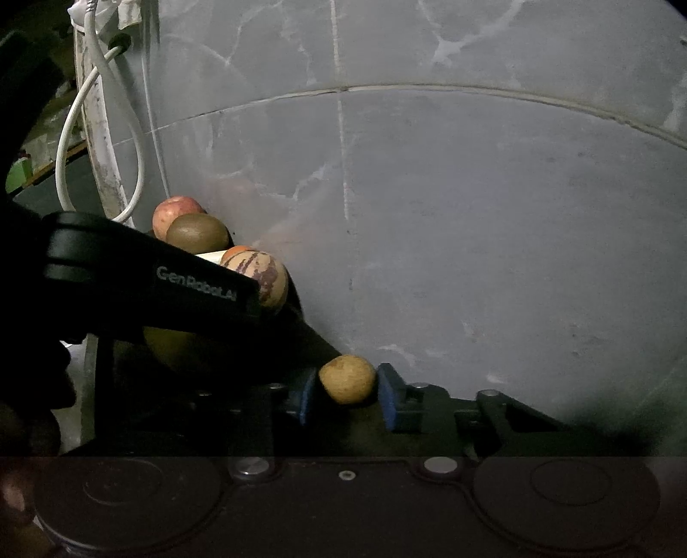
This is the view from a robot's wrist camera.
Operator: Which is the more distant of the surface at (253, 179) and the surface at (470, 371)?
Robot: surface at (253, 179)
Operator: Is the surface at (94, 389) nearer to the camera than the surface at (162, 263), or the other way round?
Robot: surface at (162, 263)
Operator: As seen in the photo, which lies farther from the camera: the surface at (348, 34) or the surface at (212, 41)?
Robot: surface at (212, 41)
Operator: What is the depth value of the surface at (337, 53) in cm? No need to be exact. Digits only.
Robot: 10
